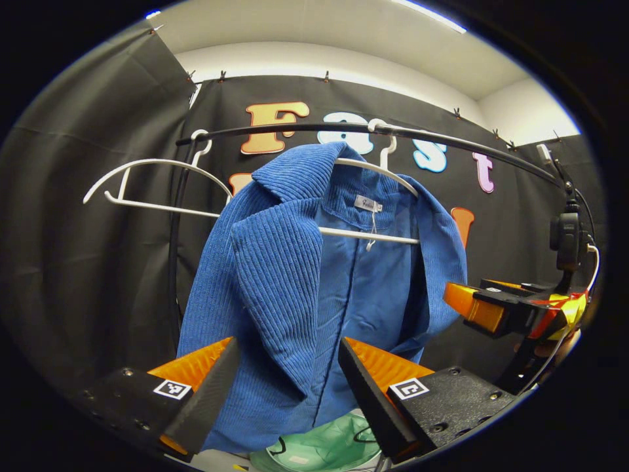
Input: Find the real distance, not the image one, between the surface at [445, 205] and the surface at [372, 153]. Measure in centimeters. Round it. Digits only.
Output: 42
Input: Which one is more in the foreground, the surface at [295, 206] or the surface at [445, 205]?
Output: surface at [295, 206]
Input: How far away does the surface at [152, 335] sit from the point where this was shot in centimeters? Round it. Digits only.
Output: 56
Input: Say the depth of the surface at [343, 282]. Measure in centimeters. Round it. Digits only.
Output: 29
